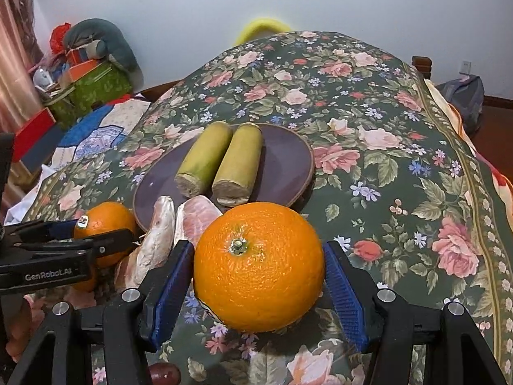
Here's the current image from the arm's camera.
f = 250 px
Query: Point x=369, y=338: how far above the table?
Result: 0.09m.
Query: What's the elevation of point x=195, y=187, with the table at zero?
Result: 0.02m.
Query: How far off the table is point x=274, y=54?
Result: 0.04m.
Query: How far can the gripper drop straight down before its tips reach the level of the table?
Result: 0.06m.
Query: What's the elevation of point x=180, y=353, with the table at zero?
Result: 0.00m.
